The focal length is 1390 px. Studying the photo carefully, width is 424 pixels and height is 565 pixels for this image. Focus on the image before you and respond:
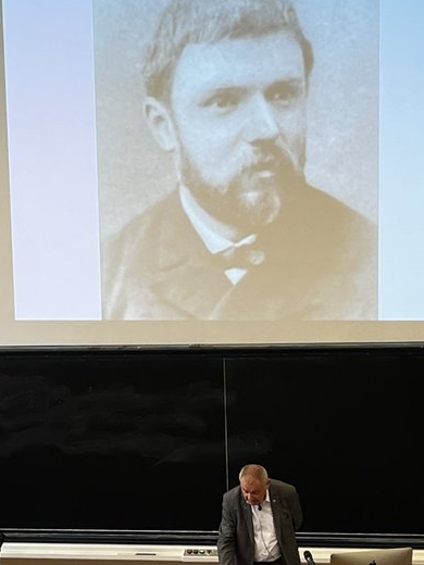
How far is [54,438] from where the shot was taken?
29.9ft

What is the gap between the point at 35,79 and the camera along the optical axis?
9.13m

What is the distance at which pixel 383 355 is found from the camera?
883 cm

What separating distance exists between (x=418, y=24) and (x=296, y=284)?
5.80ft

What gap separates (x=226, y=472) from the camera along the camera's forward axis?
8956mm

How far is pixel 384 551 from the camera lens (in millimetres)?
7606

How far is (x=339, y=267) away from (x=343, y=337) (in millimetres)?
445

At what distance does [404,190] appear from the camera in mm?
8927

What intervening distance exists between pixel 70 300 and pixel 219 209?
1.16 meters

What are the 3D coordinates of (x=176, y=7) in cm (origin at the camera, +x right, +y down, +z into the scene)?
(-23, -175, 901)

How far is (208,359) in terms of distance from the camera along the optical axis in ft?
29.4

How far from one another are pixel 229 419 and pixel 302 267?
108cm

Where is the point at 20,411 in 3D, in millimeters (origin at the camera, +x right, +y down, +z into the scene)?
(-1270, 852, 9122)

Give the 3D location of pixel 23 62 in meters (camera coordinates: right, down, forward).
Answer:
(-1.23, -1.44, 9.13)

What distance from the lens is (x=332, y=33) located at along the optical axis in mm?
8909

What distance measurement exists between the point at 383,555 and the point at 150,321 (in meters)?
2.41

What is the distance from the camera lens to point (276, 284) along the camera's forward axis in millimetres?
9011

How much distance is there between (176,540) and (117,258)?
1.89 meters
